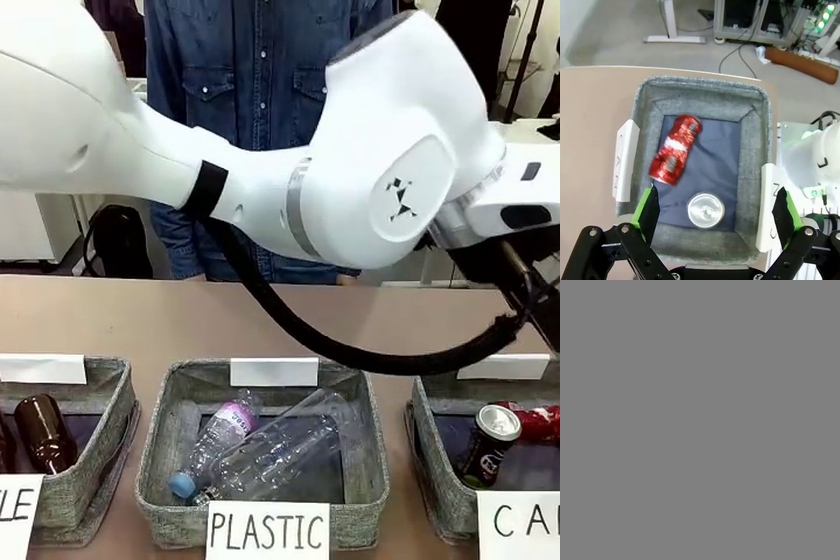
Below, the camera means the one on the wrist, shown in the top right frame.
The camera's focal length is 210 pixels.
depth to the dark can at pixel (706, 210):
27.7 cm
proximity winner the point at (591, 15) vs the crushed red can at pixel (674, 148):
The crushed red can at pixel (674, 148)
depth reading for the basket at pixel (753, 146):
38.9 cm
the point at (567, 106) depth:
45.0 cm
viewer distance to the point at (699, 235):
35.0 cm
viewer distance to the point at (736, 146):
40.9 cm
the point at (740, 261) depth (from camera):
26.9 cm
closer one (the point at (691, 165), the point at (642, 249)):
The point at (642, 249)
